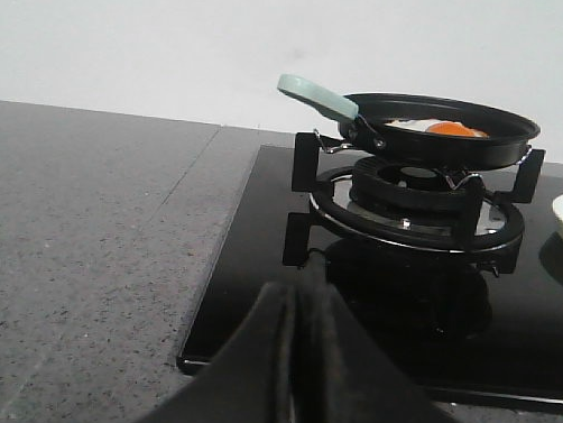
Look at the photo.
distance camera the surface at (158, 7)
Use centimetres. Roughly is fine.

69 cm.

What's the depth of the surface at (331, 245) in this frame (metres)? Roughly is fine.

0.39 m.

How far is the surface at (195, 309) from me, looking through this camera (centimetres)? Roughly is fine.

30 cm.

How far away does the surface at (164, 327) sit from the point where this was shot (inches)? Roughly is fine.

11 in.

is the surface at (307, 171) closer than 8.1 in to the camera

No.

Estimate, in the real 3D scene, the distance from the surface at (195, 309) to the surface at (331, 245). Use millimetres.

127 mm.

